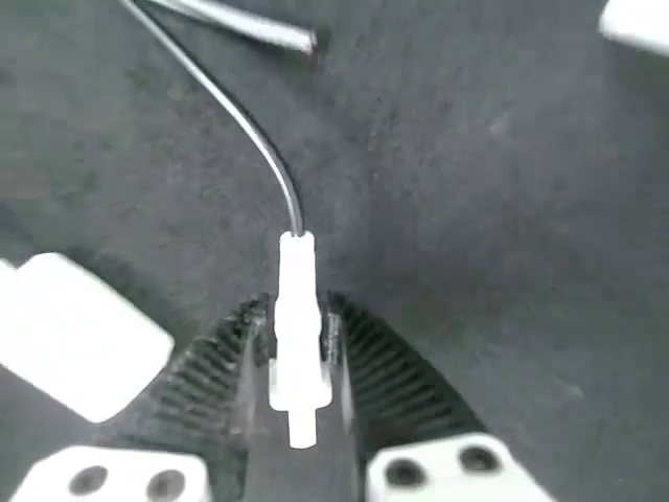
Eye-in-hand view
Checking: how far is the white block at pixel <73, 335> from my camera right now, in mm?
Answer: about 141 millimetres
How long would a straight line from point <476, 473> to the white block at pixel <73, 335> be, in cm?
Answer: about 11.8 centimetres
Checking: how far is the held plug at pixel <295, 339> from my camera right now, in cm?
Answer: about 12.1 centimetres
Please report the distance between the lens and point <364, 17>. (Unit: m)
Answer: about 0.117 metres
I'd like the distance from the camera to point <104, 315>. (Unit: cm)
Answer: about 14.4 centimetres
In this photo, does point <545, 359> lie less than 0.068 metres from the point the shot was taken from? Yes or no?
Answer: no
